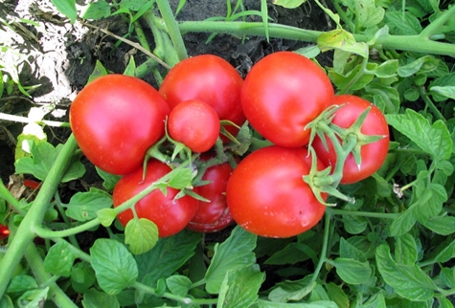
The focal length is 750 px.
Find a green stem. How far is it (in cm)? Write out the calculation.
Pixel: (323, 246)
Opposite edges: (315, 280), (328, 208)
Apparent span = sqrt((328 - 315)^2 + (280 - 208)^2) = 73 px
Physical span: about 5.5 cm
Distance from the camera = focal length * physical span / apparent span = 750 * 5.5 / 73 = 56.5 cm
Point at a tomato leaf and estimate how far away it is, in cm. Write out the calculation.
Pixel: (230, 257)
Opposite edges: (206, 289), (249, 232)
Apparent span = sqrt((249 - 206)^2 + (289 - 232)^2) = 71 px
Physical span: about 5.0 cm
Distance from the camera = focal length * physical span / apparent span = 750 * 5.0 / 71 = 52.8 cm
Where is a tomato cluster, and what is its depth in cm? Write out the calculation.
Pixel: (199, 129)
Opposite edges: (76, 138), (386, 146)
Apparent span = sqrt((386 - 76)^2 + (146 - 138)^2) = 310 px
Physical span: about 20.3 cm
Distance from the camera = focal length * physical span / apparent span = 750 * 20.3 / 310 = 49.1 cm
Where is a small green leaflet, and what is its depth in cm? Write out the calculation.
Pixel: (47, 162)
Opposite edges: (17, 160), (84, 168)
Apparent span = sqrt((84 - 17)^2 + (168 - 160)^2) = 67 px
Physical span: about 4.9 cm
Distance from the camera = focal length * physical span / apparent span = 750 * 4.9 / 67 = 54.9 cm
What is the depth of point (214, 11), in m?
0.678
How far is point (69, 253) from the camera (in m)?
0.496
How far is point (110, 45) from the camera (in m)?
0.650
